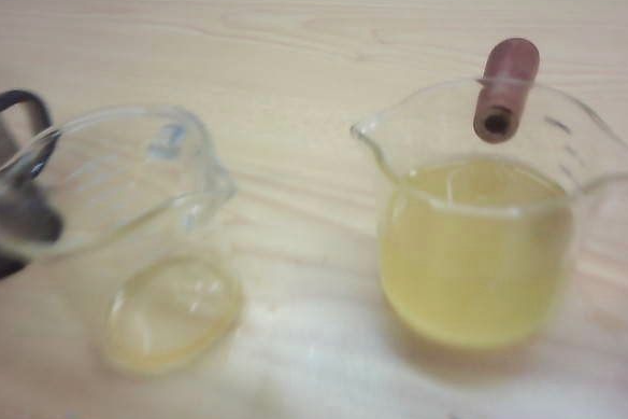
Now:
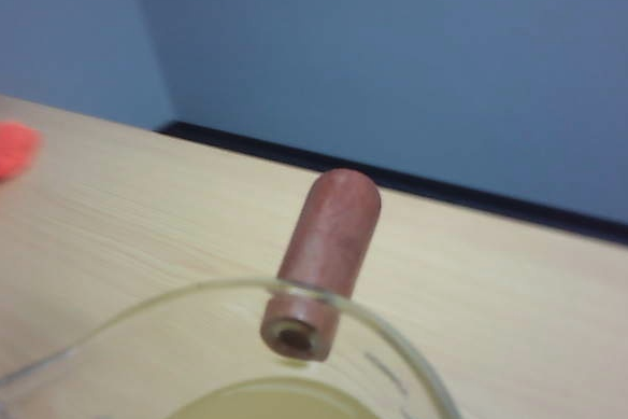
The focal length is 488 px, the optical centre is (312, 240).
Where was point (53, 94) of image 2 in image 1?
out of view
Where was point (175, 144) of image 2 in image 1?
out of view
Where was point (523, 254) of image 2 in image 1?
out of view
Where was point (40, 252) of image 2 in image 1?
out of view
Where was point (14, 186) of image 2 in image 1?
out of view
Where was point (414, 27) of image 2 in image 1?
out of view
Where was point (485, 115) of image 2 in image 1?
out of view
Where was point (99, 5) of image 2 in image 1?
out of view
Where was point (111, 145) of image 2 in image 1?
out of view
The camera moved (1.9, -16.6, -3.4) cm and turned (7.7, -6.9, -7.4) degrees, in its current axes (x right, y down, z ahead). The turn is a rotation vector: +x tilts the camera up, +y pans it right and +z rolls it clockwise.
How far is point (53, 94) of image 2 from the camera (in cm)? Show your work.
Match in image 1: out of view, so can't triangulate
Depth ≈ 196.5 cm
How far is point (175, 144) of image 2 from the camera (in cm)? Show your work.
Match in image 1: out of view, so can't triangulate
Depth ≈ 67.4 cm
